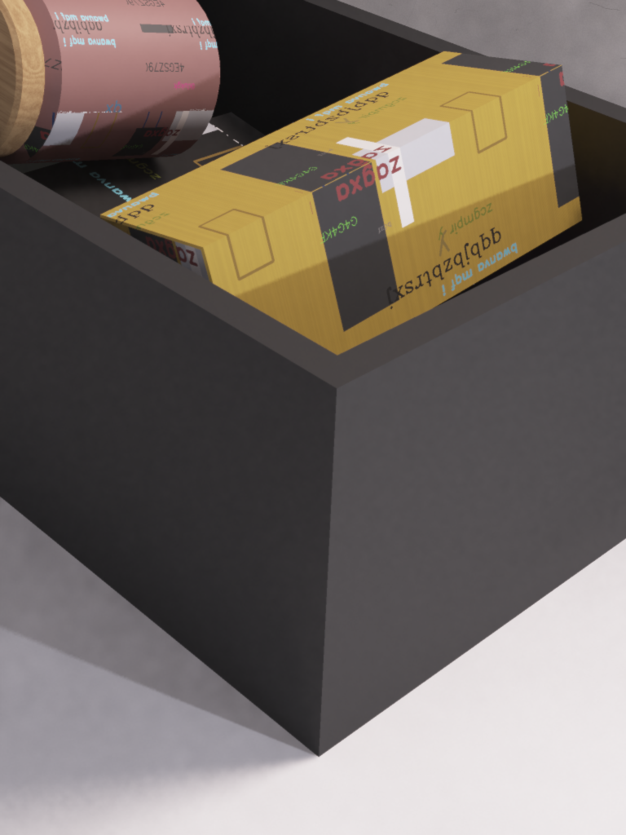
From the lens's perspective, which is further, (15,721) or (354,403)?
(15,721)

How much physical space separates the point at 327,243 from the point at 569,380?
0.108 meters

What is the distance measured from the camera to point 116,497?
1.949ft

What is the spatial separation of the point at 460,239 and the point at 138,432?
159mm

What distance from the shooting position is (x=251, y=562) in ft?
1.755

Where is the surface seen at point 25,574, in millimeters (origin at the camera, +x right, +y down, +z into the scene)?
(-127, 69, 635)

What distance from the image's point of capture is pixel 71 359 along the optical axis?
1.893ft

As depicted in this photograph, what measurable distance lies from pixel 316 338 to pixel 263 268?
0.135 ft

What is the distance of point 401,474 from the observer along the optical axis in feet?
1.659

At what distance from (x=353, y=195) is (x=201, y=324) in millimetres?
98

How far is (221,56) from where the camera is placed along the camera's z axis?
0.827m

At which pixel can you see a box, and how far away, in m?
(377,198), 0.568 m

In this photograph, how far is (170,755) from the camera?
0.552m

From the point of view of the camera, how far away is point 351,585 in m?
0.515

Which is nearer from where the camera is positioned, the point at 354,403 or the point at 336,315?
the point at 354,403

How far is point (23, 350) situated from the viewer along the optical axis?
1.984 ft

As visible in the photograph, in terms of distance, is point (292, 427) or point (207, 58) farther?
point (207, 58)

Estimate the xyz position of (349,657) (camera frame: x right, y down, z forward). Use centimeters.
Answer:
(1.4, 8.9, 53.6)
